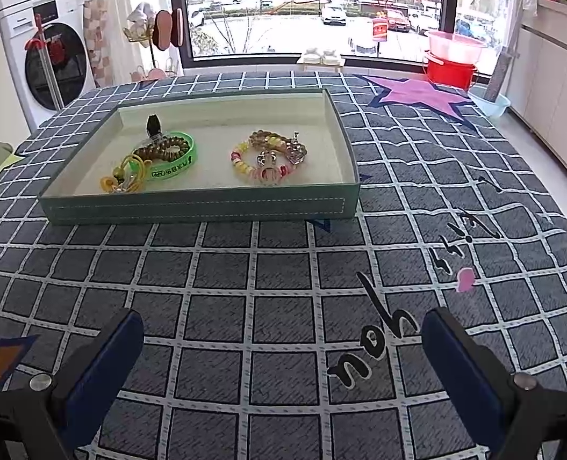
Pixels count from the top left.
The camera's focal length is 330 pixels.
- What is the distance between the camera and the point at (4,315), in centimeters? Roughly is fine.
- Roughly 19 cm from the viewpoint.
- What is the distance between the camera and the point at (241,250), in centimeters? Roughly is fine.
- Roughly 24 cm from the viewpoint.
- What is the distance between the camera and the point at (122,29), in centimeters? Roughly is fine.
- Roughly 157 cm from the viewpoint.
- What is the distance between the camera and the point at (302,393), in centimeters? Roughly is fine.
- Roughly 16 cm from the viewpoint.
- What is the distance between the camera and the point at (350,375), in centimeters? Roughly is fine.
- Roughly 17 cm from the viewpoint.
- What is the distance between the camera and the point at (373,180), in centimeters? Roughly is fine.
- Roughly 30 cm from the viewpoint.
